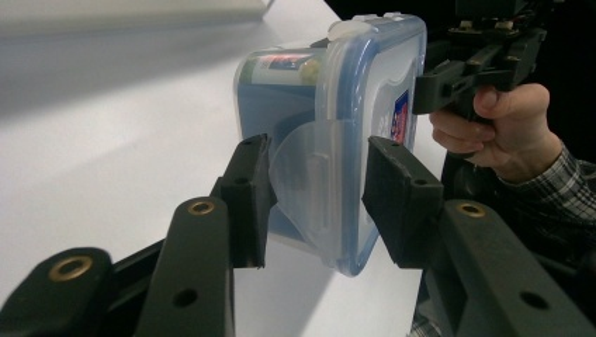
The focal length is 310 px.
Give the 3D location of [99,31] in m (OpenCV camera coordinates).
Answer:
(-0.129, -0.089, 0.195)

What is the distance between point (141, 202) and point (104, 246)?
0.027 m

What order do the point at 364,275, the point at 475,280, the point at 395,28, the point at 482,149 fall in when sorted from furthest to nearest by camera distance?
the point at 482,149, the point at 364,275, the point at 395,28, the point at 475,280

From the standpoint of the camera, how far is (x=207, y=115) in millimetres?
218

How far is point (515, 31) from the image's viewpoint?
207mm

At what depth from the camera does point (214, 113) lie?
22.4cm

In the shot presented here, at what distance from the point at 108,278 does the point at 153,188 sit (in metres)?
0.114

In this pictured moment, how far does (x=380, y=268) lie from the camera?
0.239m

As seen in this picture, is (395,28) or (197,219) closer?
(197,219)

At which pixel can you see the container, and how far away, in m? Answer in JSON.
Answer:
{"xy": [331, 106], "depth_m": 0.105}

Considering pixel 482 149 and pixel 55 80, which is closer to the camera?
pixel 55 80

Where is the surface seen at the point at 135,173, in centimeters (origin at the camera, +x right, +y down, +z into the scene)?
(-8.7, 0.2, 16.3)

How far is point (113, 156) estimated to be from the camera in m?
0.161

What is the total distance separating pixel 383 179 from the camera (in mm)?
95

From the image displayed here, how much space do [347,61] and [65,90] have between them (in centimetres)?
15.7

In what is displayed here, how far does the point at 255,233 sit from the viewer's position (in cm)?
8.4

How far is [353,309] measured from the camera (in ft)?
0.658

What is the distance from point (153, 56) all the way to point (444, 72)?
0.195 m
